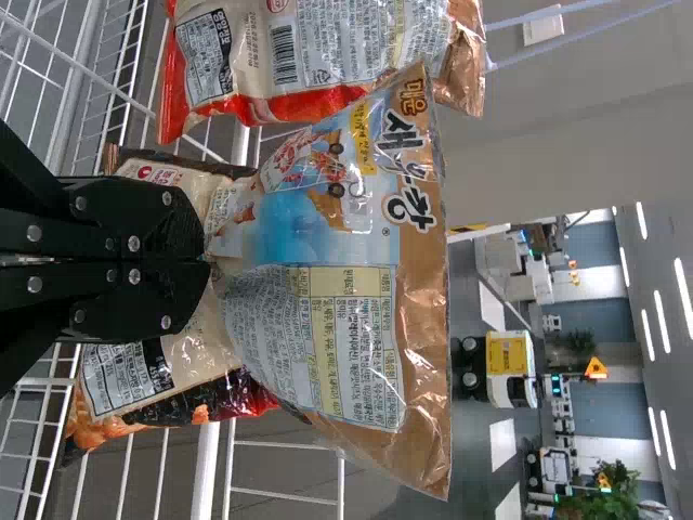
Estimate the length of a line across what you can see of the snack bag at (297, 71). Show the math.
Real size ≈ 19.9 cm
Edge pixels: (165, 71), (482, 71)
Apparent size = 482 - 165 = 317 px
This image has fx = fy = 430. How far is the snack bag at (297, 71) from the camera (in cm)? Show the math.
Depth = focal length * real size / apparent size = 430 * 19.9 / 317 = 27.0 cm
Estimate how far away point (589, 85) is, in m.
1.263
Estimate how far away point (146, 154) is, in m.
0.240
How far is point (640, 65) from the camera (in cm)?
120.4
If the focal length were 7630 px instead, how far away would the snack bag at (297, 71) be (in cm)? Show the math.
Depth = focal length * real size / apparent size = 7630 * 19.9 / 317 = 479.0 cm
